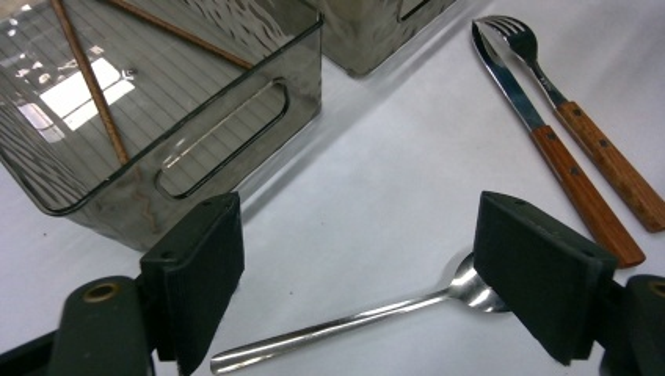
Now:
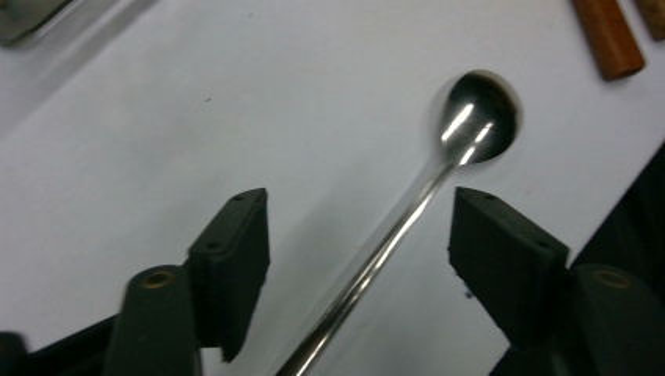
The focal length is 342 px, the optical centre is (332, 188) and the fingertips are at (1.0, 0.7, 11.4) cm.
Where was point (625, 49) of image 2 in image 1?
[623, 245]
